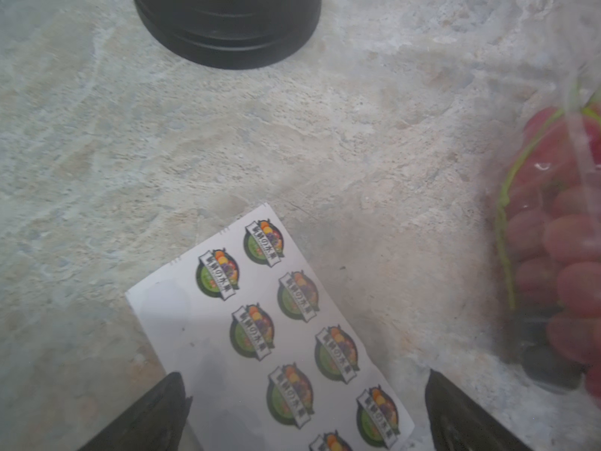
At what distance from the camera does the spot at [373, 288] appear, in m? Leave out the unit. 0.120
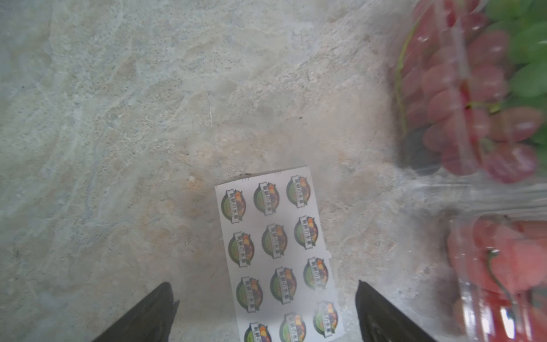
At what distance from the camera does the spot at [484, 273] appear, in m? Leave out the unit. 0.121
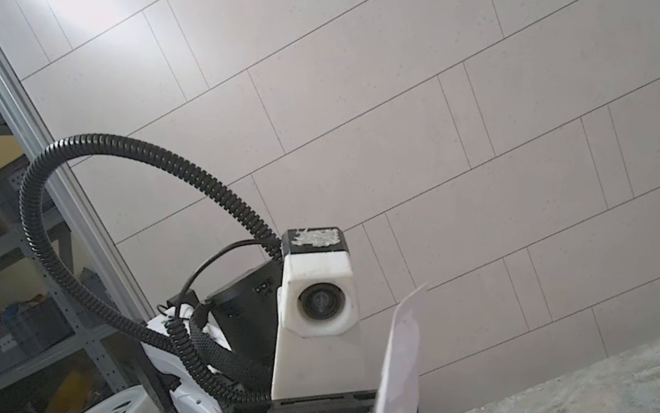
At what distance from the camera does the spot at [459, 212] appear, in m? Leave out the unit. 0.707
